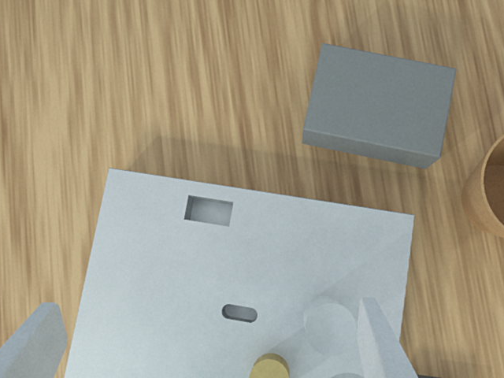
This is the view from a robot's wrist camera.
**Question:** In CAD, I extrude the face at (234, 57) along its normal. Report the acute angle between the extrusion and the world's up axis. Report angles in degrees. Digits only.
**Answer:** 0

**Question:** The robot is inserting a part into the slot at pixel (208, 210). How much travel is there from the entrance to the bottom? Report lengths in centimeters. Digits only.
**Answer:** 1.8

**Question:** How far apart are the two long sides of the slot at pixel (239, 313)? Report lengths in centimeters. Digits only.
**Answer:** 0.9

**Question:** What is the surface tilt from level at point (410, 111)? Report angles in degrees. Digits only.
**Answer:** 0

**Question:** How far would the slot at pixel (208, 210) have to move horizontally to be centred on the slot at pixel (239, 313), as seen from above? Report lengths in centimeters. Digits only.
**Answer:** 6.8

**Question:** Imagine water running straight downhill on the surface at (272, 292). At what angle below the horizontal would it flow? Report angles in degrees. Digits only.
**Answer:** 0

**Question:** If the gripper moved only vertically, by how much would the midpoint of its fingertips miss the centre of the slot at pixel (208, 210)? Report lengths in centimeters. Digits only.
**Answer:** 6.0

